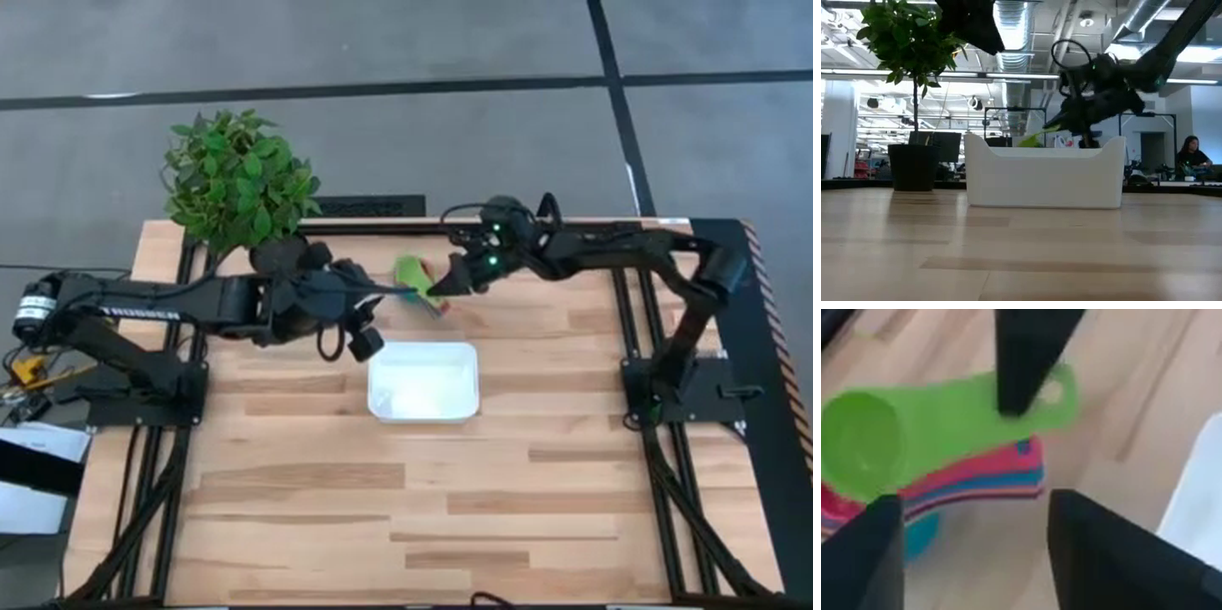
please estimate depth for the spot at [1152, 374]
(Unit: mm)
468 millimeters.
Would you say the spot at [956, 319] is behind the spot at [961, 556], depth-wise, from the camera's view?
Yes.
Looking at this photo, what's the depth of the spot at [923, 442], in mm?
279 millimeters.
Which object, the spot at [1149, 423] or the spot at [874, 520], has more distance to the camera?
The spot at [1149, 423].
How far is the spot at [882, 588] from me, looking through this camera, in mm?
78 millimeters.
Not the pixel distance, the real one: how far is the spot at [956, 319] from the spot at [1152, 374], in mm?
172 millimeters.
